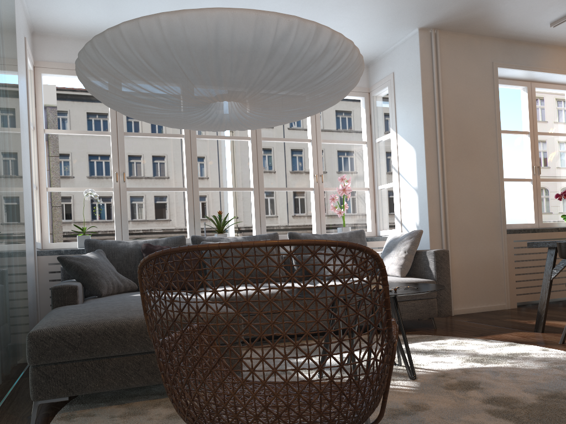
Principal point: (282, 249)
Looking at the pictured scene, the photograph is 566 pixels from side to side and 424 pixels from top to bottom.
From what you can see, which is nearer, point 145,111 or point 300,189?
point 145,111

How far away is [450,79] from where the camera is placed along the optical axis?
15.8 ft

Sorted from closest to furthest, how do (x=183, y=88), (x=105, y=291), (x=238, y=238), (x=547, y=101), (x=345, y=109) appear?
(x=183, y=88) → (x=105, y=291) → (x=238, y=238) → (x=547, y=101) → (x=345, y=109)

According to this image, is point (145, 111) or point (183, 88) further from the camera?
point (145, 111)

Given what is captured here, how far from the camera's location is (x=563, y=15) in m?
4.58

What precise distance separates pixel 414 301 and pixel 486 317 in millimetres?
996

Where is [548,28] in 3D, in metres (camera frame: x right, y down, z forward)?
(2.63, -2.19, 4.85)

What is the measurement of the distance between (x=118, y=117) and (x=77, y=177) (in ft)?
191

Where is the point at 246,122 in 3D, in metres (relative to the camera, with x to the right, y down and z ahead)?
(-0.21, -0.73, 2.82)

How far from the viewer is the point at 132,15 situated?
4187 mm

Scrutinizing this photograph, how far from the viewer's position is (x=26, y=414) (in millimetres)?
2250

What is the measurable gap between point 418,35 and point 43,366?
14.3ft

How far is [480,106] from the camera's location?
4.95 metres

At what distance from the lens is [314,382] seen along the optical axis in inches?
70.7

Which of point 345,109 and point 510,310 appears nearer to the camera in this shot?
point 510,310

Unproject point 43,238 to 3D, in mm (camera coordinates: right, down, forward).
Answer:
(-2149, -89, 4384)

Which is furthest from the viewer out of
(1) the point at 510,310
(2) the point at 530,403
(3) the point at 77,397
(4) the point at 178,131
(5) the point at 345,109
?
(4) the point at 178,131

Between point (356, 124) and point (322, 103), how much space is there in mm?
53786

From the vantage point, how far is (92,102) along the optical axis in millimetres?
57382

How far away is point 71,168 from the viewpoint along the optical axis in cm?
5752

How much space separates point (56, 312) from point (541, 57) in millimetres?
5359

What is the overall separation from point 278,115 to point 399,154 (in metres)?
2.73

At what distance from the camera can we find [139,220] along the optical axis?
191 feet
